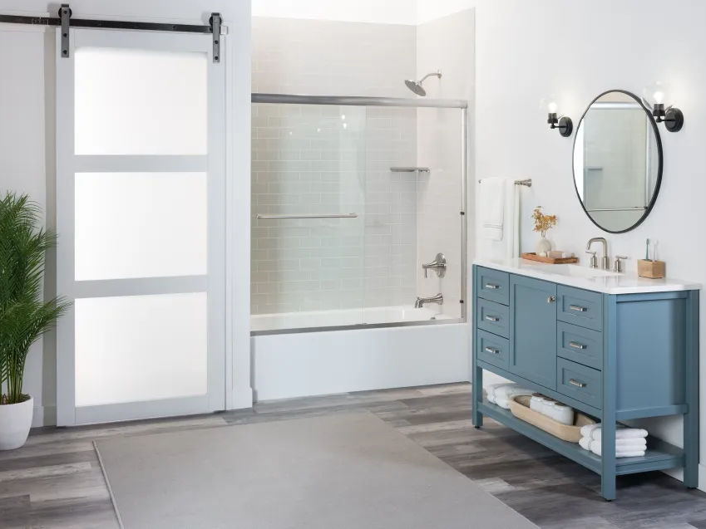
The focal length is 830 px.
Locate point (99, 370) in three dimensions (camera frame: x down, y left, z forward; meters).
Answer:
(0.56, 1.34, 4.36)

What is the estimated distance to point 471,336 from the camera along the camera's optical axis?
16.9ft

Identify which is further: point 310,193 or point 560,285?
point 310,193

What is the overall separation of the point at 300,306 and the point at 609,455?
2.17 metres

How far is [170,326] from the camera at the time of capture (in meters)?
4.48

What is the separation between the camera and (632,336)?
326cm

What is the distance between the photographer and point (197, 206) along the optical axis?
14.8 ft

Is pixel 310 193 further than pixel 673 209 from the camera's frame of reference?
Yes

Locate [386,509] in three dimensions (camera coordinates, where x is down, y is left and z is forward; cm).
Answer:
(93, -13, 314)

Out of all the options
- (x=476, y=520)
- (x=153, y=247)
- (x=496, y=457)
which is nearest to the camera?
(x=476, y=520)

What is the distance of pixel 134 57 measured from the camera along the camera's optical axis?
4343 mm

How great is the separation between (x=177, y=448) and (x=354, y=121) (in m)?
2.16

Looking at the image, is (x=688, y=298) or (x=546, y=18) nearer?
(x=688, y=298)

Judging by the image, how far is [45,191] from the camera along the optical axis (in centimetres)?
424

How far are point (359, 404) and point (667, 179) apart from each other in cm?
208

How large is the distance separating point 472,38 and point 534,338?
2.22 meters

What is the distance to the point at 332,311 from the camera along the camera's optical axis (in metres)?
4.94

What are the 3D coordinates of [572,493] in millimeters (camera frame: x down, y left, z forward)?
(923, -883, 3333)

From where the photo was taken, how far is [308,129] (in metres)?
4.84

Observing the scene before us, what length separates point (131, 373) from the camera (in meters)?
4.42

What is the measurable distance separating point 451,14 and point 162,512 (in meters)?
3.72

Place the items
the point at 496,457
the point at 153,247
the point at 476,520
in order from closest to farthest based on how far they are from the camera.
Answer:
the point at 476,520 → the point at 496,457 → the point at 153,247

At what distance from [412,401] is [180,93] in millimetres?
2141
